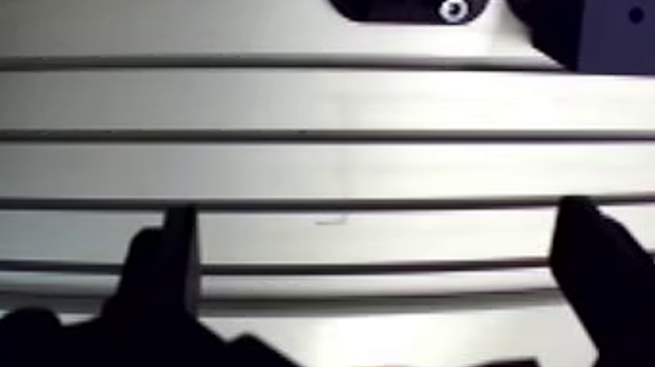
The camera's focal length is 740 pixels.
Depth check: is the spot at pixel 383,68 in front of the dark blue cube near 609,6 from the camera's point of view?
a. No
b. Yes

a

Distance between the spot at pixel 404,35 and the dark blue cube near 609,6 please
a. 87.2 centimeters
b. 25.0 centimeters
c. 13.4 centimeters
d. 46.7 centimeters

c

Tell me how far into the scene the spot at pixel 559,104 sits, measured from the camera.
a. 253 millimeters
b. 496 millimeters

b

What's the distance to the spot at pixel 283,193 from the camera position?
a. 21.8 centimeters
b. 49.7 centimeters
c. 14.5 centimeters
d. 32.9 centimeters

b

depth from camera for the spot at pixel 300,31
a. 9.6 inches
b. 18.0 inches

b

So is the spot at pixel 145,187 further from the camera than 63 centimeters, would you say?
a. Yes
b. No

b

